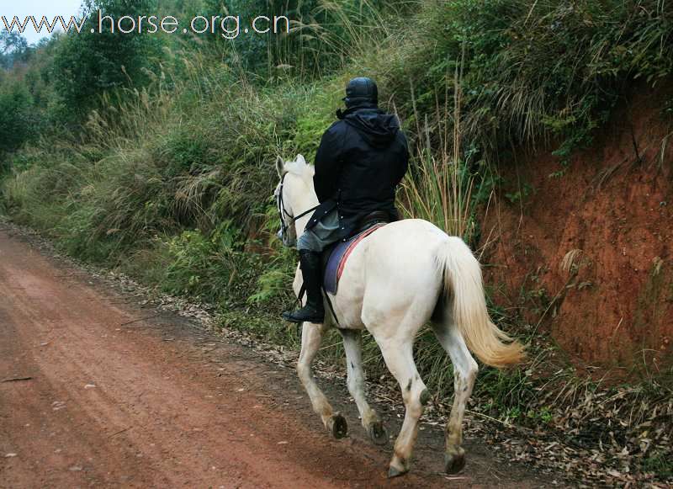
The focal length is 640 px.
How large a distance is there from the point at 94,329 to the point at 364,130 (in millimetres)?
4973

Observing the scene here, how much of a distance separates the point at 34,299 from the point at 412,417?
7.24 m

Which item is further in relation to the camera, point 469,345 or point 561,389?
point 561,389

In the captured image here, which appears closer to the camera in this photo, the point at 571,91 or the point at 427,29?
the point at 571,91

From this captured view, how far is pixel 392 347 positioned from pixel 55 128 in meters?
17.7

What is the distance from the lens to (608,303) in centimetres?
543

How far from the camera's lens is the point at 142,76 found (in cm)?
1831

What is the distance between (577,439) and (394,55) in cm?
541

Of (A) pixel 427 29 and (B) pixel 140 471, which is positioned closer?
(B) pixel 140 471

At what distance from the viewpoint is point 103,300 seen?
966cm

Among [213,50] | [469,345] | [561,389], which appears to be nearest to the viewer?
[469,345]

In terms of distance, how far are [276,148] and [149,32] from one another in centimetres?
1088

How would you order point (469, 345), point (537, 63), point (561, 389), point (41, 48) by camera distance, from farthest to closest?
point (41, 48)
point (537, 63)
point (561, 389)
point (469, 345)

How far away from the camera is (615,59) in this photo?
5.57 m

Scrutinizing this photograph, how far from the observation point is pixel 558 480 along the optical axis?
4285 millimetres

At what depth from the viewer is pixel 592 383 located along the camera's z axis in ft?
16.7

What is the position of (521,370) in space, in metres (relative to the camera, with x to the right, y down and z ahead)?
(1.59, 1.08, 5.49)

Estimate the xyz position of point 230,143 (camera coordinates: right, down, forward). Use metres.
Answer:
(-1.81, -1.73, 10.92)

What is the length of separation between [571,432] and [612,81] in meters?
3.20

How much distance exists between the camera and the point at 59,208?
51.4ft

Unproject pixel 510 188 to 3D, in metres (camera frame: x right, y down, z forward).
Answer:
(1.82, -0.59, 6.68)

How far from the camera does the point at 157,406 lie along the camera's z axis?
18.2 ft

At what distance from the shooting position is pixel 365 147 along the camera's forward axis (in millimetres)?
4711
